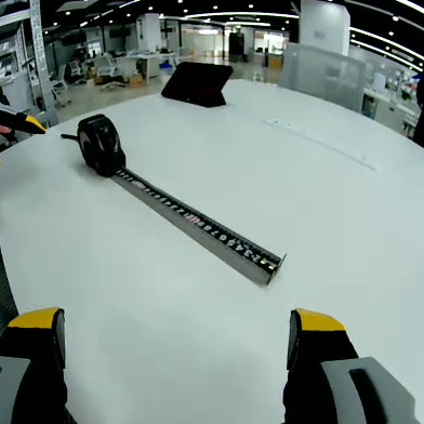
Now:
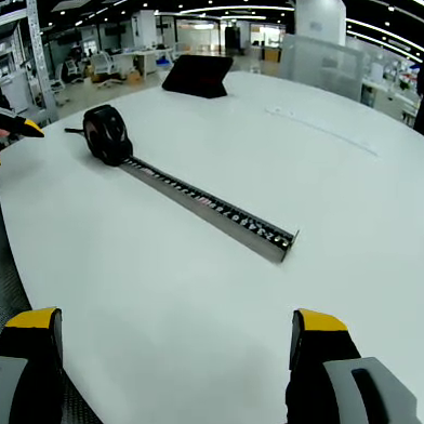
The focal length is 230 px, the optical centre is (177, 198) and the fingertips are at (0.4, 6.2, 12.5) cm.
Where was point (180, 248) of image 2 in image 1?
[165, 266]
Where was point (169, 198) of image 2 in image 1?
[158, 214]
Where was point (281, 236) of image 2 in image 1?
[268, 258]
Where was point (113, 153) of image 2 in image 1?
[105, 164]
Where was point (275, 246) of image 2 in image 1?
[261, 268]
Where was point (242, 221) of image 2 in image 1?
[230, 241]
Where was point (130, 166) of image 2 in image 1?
[122, 177]
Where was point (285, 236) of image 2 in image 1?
[271, 258]
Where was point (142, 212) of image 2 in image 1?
[130, 227]
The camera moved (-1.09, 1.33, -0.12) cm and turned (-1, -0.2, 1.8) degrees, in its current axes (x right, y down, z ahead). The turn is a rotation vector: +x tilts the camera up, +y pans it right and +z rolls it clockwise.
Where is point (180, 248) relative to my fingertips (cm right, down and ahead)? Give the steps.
Match in image 1: (165, 266)
Lens distortion: too large to triangulate
Depth by eye ≈ 20.6 cm
Right of the camera = (x − centre x) × depth ÷ focal length = (180 − 177) × 20.6 ÷ 230 = 0.3 cm
Down from the camera = (y − centre y) × depth ÷ focal length = (248 − 198) × 20.6 ÷ 230 = 4.5 cm
Offset = (right, down, depth) − fingertips = (0.3, 4.5, 20.6) − (0.4, 6.2, 12.5) = (-0.1, -1.7, 8.1) cm
Would closing now pinch that exact spot? no
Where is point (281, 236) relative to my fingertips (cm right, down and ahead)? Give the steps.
Match in image 1: (268, 258)
Lens distortion: too large to triangulate
Depth by eye ≈ 19.0 cm
Right of the camera ≈ 9.4 cm
Down from the camera ≈ 3.4 cm
Offset = (right, down, depth) − fingertips = (9.4, 3.4, 19.0) − (0.4, 6.2, 12.5) = (9.0, -2.8, 6.5) cm
Would closing now pinch that exact spot? no
